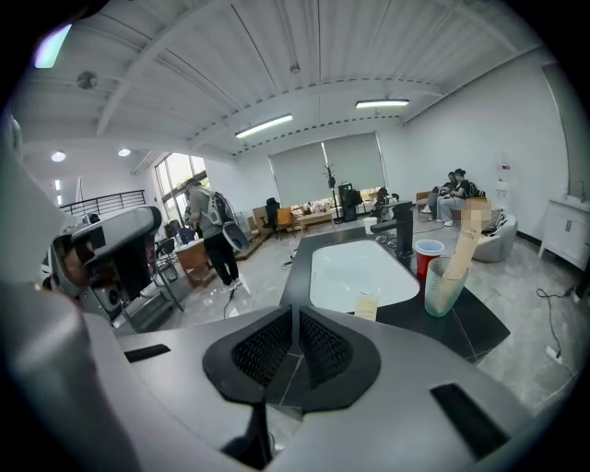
1. I'd like the distance from the camera to pixel (196, 311). [meters] Reply in plain English.
Depth: 1.55 meters.
2. How far apart are pixel (340, 139) and pixel (317, 298) in real space, point to point in meters? Reply in plain English.
About 4.74 meters.
3. For this image, is the camera closer to pixel (410, 290) or not, when compared with pixel (340, 139)? Yes or no?
yes
